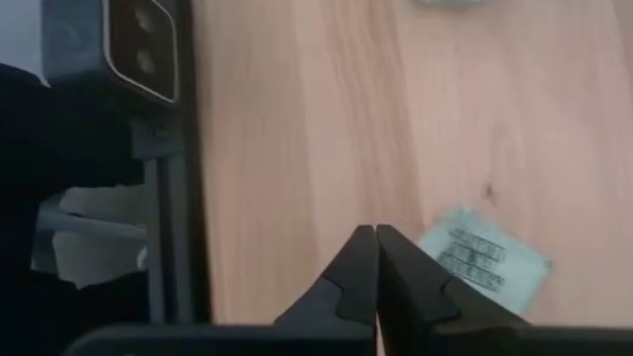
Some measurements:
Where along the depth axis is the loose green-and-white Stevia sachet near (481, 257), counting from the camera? 15.9 cm
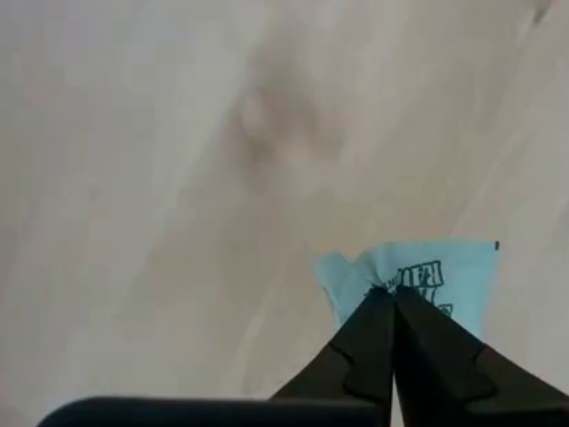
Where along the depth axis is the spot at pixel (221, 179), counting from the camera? 19.0 cm
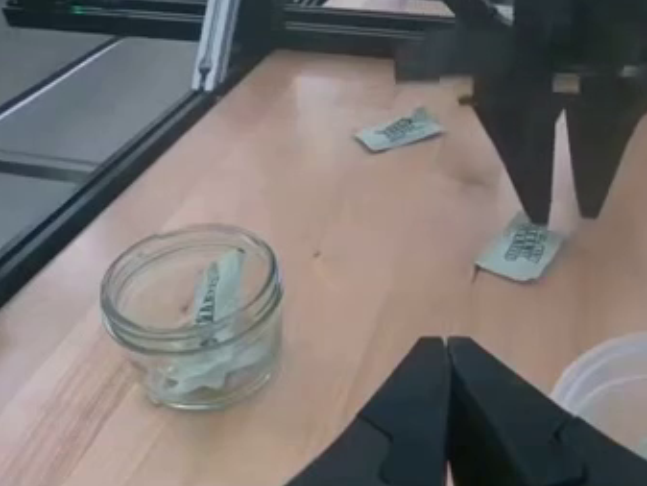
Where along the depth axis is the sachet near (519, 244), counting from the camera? 33.7 cm
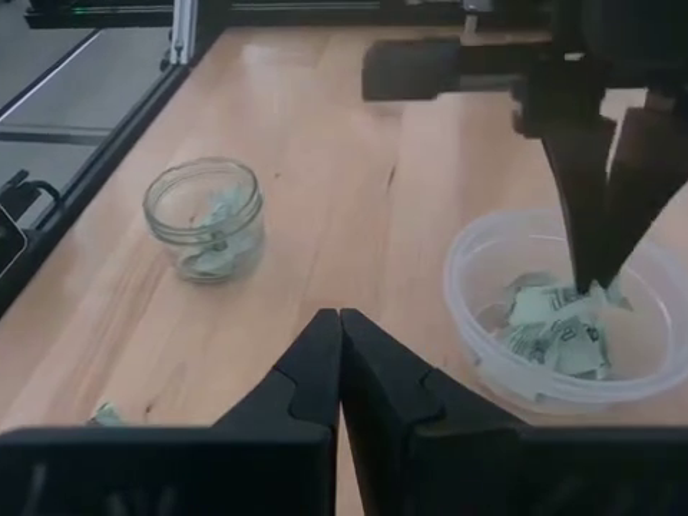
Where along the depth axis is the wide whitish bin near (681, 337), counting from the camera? 20.0 cm
